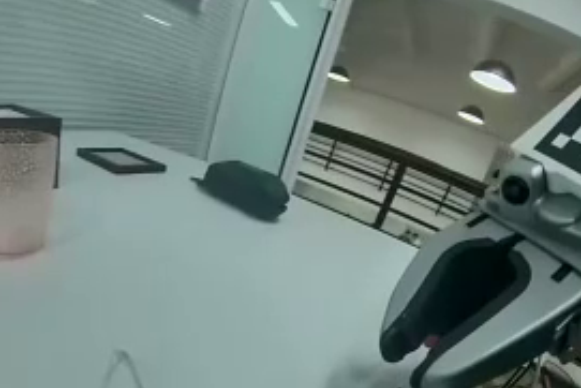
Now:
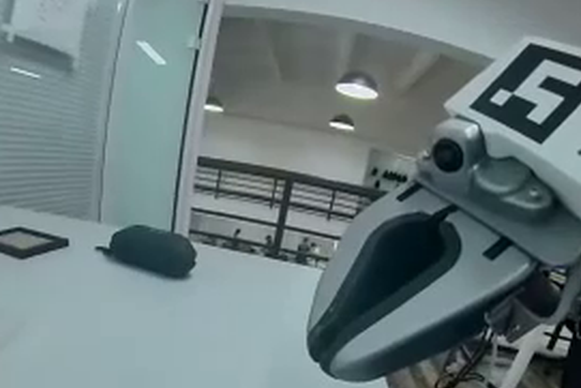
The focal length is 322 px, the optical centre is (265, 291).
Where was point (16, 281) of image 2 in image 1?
[104, 190]
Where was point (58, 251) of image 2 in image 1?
[154, 175]
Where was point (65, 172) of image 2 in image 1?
[179, 112]
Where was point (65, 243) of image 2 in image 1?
[162, 168]
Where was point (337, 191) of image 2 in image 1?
[453, 186]
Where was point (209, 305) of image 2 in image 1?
[289, 252]
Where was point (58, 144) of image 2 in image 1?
[176, 83]
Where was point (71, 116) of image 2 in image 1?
[192, 58]
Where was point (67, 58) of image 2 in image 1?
out of view
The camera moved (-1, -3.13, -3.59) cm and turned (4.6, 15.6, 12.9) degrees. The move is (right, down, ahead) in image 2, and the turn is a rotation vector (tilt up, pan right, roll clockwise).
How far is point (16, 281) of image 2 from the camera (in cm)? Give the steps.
In image 1: (104, 190)
Lens distortion: too large to triangulate
Depth by eye ≈ 39.0 cm
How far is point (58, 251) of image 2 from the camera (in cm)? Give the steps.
In image 1: (154, 175)
Lens distortion: too large to triangulate
Depth by eye ≈ 52.8 cm
